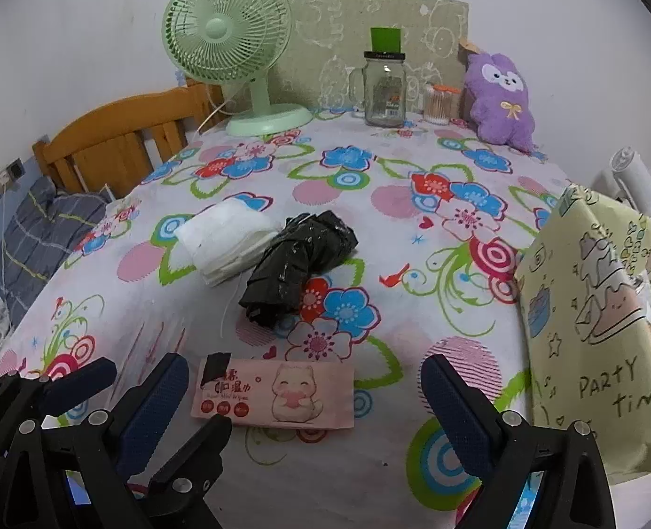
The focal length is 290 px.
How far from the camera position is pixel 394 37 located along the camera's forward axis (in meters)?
0.365

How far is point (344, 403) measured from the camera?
14.3 centimetres

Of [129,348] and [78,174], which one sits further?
[78,174]

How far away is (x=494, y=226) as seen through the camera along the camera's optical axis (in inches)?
10.06

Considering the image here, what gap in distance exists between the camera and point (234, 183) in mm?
343

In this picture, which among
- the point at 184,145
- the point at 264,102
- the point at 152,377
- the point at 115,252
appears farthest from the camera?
the point at 184,145

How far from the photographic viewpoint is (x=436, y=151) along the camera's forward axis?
39.2 centimetres

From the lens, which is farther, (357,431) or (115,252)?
(115,252)

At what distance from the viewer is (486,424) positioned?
0.216 feet

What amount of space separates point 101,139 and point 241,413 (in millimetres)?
976

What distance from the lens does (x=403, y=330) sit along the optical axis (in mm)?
182

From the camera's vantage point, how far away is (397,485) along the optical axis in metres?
0.112

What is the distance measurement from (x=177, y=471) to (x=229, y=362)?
0.292 feet

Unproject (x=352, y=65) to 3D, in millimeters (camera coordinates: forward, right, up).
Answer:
(516, 65, 429)

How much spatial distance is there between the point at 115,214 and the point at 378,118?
44.9cm

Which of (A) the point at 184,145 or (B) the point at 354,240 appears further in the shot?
(A) the point at 184,145

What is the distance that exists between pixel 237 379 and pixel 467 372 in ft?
0.457

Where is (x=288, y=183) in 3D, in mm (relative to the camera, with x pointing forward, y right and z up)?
(328, -42, 94)

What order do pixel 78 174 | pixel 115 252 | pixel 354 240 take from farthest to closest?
1. pixel 78 174
2. pixel 115 252
3. pixel 354 240

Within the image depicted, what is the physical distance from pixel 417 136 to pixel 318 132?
168 mm

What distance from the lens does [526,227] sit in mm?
257

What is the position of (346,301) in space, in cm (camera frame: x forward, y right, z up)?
(20.2, 1.5, -2.6)

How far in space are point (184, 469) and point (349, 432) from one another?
0.089 metres
